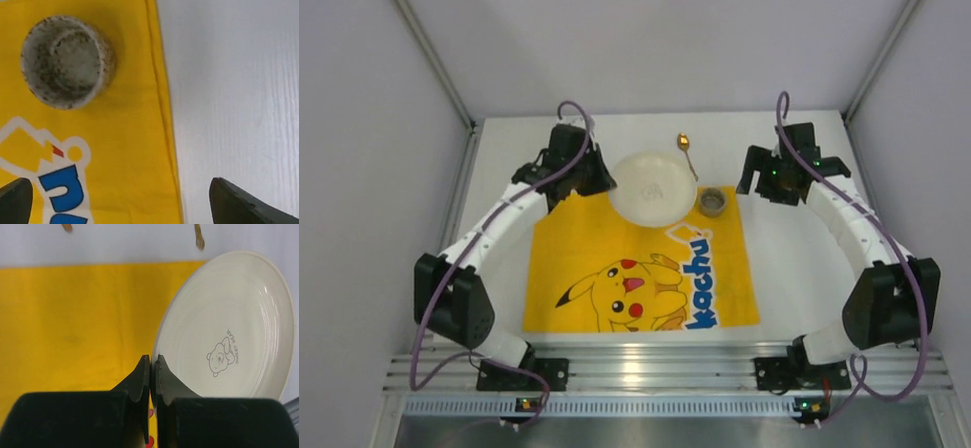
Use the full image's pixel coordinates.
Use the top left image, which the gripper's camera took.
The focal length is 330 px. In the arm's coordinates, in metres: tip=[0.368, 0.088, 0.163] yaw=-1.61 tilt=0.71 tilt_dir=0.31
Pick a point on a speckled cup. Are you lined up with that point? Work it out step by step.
Speckled cup: pixel (67, 62)
Where the gripper would land if lowered straight down: (168, 127)
Error right in the picture ≈ -0.090 m
Error up in the picture ≈ 0.055 m
Picture right, in the arm's axes = (cos(yaw), sin(yaw)) = (cos(-1.61), sin(-1.61)) = (-0.039, -0.999)
Picture up, in the arm's axes = (-sin(yaw), cos(yaw)) = (0.999, -0.039)
Move = error right × picture right + error up × picture up = -0.090 × (-0.039, -0.999) + 0.055 × (0.999, -0.039) = (0.058, 0.088) m
New position = tip + move = (0.368, 0.088) + (0.058, 0.088) = (0.426, 0.176) m
Length of the move = √(0.058² + 0.088²) = 0.105 m
Lined up (within 0.02 m)? 0.105 ≥ 0.02, so no
